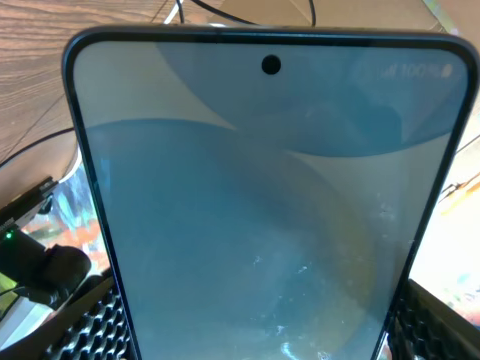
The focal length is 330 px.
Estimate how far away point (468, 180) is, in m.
0.978
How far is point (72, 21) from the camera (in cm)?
28.3
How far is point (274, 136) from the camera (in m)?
0.065
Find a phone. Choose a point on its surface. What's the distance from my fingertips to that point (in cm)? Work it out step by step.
Where the fingertips would meet: pixel (246, 295), depth ≈ 9.5 cm
Phone: pixel (269, 200), depth ≈ 7.2 cm
Forward = object depth - fingertip depth = 7.2 - 9.5 = -2.3 cm
Right of the fingertips ≈ 0.5 cm
Down from the fingertips ≈ -2.9 cm
Straight-line distance = sqrt(forward^2 + right^2 + down^2) = sqrt((-2.3)^2 + 0.5^2 + (-2.9)^2) = 3.7 cm
